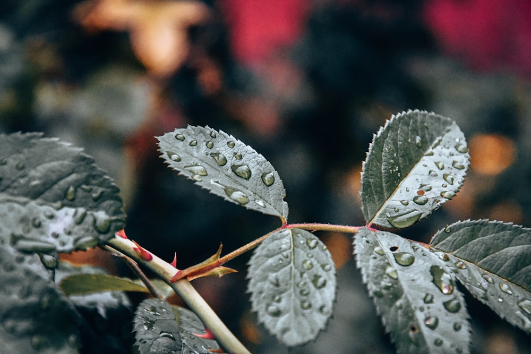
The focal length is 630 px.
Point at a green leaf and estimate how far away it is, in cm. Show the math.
Position in the image: (225, 167)
Endpoints: (163, 135), (287, 204)
Span in the image = √((287 - 163)² + (204 - 135)²) = 142 px
Real span ≈ 3.8 cm
Distance from the camera = focal length × real span / span in the image = 630 × 3.8 / 142 = 16.9 cm
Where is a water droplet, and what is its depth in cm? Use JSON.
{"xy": [405, 219], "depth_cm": 17.0}
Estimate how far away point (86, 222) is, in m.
0.145
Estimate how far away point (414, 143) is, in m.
0.180
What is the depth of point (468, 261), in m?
0.163
